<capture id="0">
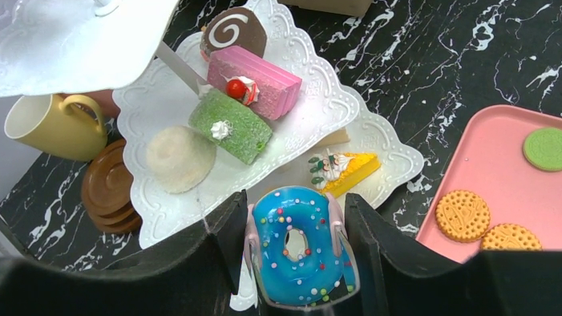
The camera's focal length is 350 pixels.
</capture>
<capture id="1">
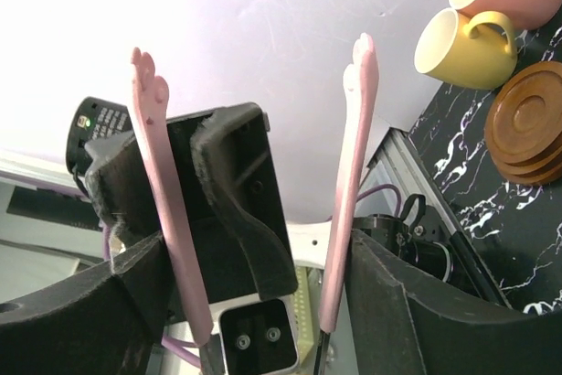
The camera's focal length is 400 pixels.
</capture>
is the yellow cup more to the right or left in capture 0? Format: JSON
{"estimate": "left"}

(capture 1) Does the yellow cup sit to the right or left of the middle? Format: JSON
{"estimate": "right"}

